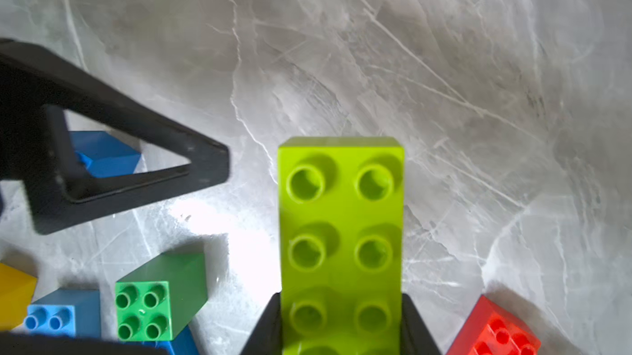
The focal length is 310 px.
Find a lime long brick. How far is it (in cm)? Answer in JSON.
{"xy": [341, 175], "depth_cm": 7.5}
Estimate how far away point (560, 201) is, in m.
0.19
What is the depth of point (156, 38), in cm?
20.3
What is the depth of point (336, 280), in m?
0.08
